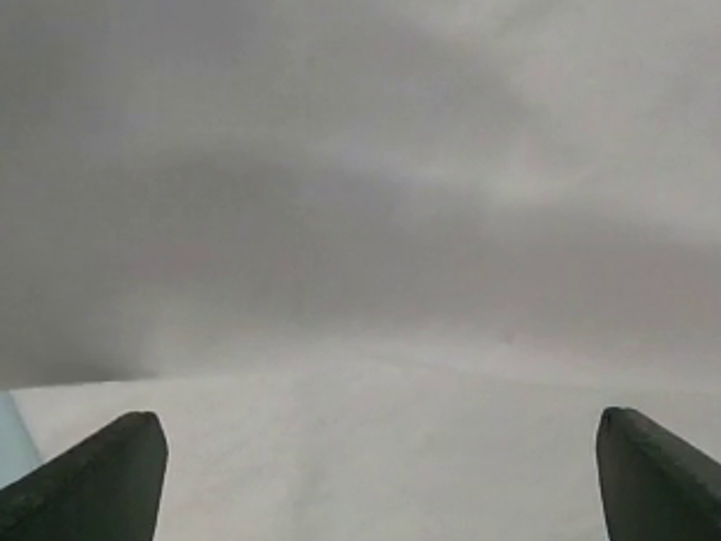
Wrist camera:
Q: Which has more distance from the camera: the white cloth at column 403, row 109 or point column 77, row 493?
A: the white cloth at column 403, row 109
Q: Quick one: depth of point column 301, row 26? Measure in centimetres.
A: 15.2 centimetres
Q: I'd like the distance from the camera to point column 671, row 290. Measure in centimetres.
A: 23.0 centimetres
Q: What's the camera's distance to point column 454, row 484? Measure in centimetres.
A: 24.7 centimetres
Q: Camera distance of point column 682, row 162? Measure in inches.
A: 8.0 inches
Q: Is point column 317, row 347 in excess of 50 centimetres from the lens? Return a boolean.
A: false
